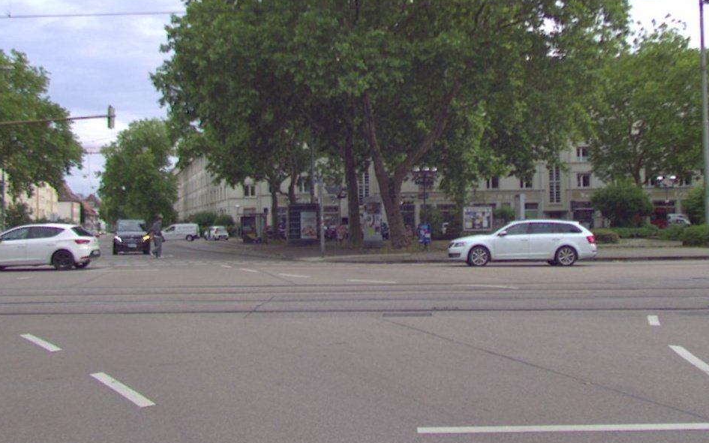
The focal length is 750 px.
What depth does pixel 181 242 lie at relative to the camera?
253 ft

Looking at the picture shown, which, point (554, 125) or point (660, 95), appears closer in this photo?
point (554, 125)

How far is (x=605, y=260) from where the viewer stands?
23.1m

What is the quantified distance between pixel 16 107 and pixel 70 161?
7.62 meters

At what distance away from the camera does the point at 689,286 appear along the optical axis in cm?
1428

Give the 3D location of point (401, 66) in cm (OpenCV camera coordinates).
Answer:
(186, -602, 2973)

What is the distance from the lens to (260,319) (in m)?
10.6

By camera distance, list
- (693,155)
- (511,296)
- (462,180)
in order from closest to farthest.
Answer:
(511,296) < (462,180) < (693,155)

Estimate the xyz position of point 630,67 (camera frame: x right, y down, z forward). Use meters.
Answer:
(24.09, -13.02, 64.99)

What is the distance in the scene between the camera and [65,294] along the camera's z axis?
616 inches

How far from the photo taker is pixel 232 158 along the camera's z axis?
68.1 meters

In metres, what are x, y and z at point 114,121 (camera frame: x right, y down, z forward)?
(-9.53, -3.86, 29.67)

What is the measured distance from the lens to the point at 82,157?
69.2 meters

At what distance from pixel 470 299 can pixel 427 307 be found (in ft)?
4.69

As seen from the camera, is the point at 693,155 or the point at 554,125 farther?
the point at 693,155

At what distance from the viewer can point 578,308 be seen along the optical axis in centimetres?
1121

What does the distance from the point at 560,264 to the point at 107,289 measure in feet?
44.2

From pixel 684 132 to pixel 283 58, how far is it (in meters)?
39.2

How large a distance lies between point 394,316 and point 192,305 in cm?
392

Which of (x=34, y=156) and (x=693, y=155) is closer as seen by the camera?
(x=693, y=155)

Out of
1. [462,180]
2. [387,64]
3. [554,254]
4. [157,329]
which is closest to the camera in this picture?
[157,329]

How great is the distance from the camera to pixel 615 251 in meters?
23.1

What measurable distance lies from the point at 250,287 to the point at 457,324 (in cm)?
776
